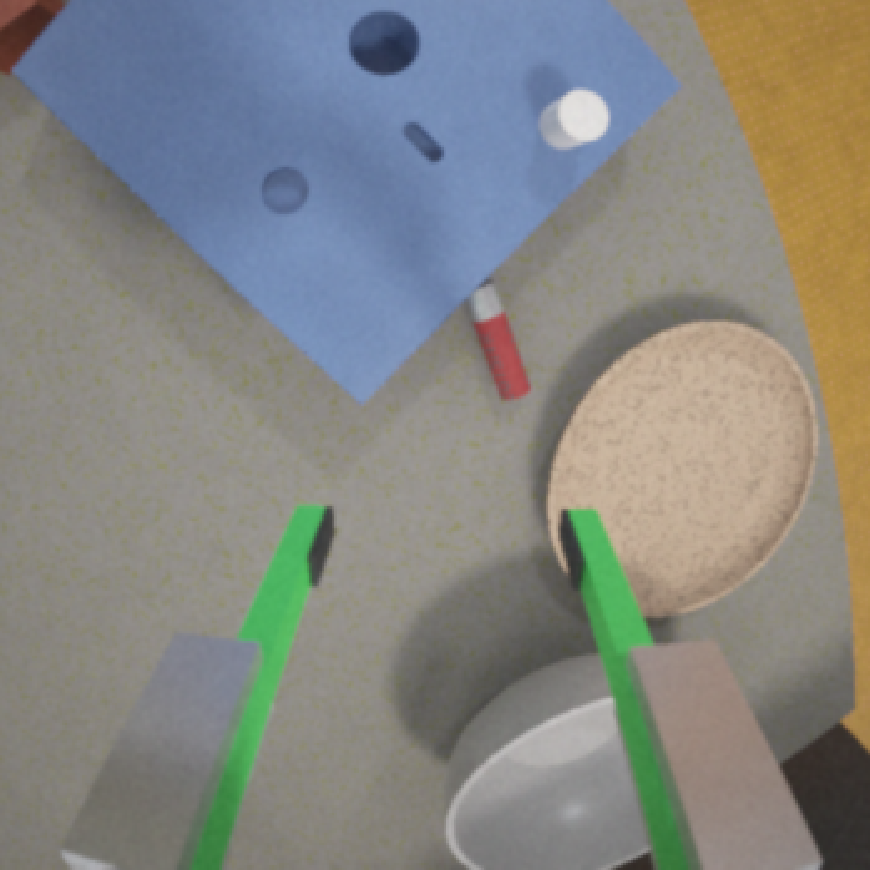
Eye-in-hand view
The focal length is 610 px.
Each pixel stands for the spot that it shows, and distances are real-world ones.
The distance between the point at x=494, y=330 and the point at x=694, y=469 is 132 mm.
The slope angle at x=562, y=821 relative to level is 61°.
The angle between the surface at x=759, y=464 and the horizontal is 0°.
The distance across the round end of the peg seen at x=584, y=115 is 17 mm.
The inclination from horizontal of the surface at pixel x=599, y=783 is 45°.
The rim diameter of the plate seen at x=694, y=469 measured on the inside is 151 mm.
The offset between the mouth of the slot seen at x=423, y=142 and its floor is 9 mm.
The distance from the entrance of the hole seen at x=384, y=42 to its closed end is 30 mm.
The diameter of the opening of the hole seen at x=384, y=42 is 25 mm.
